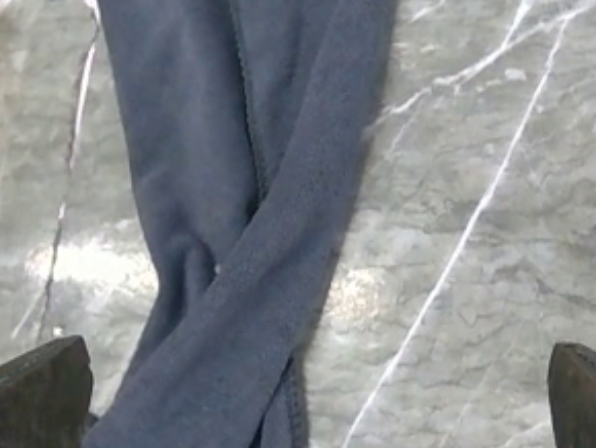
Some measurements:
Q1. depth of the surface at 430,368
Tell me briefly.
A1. The camera sees the surface at 430,368 at a depth of 32.3 cm.

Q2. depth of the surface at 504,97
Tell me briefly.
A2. The camera sees the surface at 504,97 at a depth of 34.0 cm.

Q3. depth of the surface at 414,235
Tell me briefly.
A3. The camera sees the surface at 414,235 at a depth of 33.7 cm.

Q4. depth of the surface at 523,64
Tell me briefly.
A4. The camera sees the surface at 523,64 at a depth of 34.0 cm.

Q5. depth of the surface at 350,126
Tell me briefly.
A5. The camera sees the surface at 350,126 at a depth of 34.0 cm.

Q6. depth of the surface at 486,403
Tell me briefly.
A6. The camera sees the surface at 486,403 at a depth of 31.5 cm.

